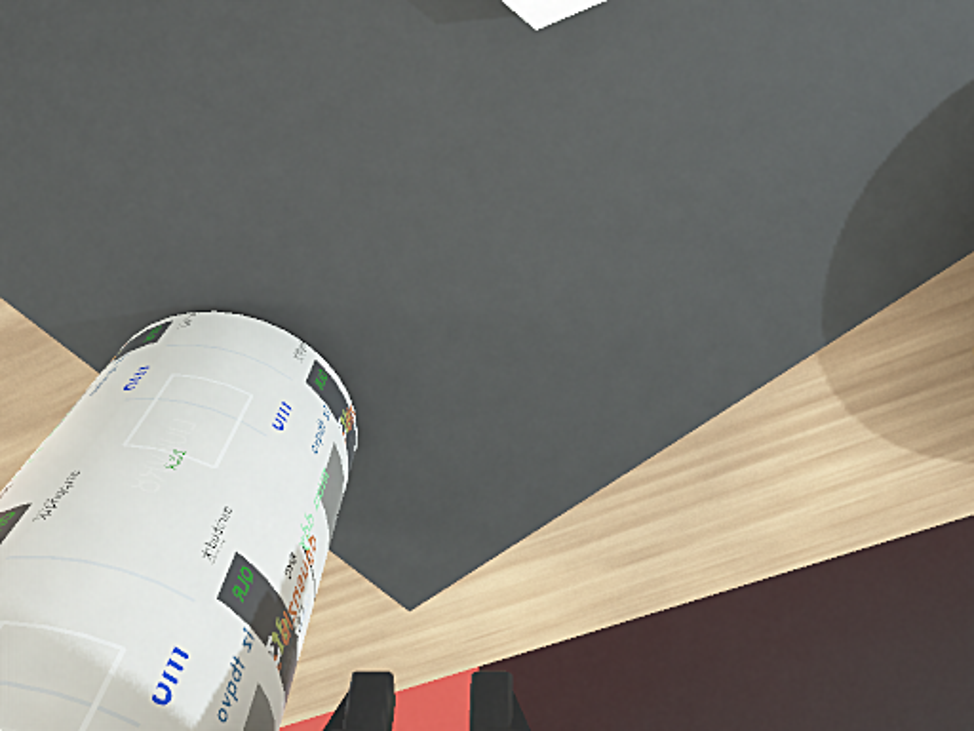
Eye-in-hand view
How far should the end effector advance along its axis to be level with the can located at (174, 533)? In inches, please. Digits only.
0.8
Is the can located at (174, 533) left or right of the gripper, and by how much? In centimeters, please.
left: 4.4
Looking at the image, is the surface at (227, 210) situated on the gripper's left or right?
left
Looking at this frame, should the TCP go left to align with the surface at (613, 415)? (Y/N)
N
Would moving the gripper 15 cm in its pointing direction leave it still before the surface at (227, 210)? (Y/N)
N
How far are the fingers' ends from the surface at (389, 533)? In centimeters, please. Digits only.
11.5
